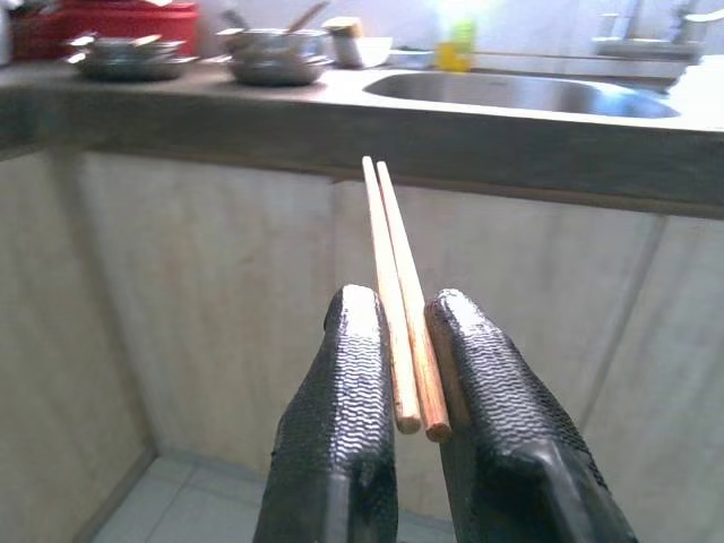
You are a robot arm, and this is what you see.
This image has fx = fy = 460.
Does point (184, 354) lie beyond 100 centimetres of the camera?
no
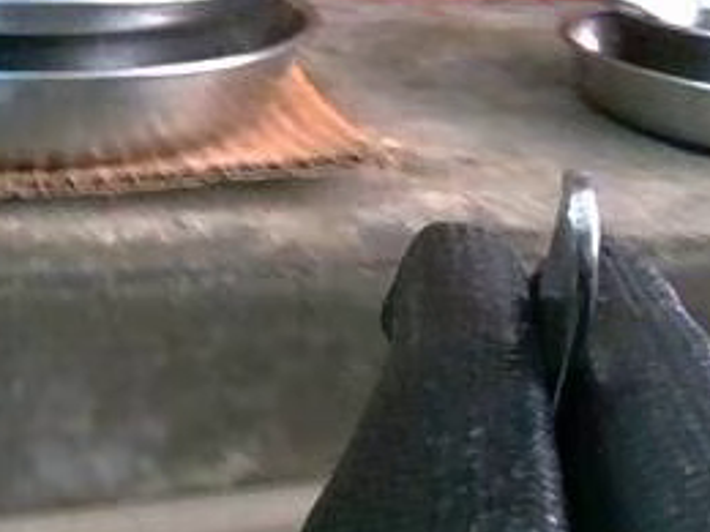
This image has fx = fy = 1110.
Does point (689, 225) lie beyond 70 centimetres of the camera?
no
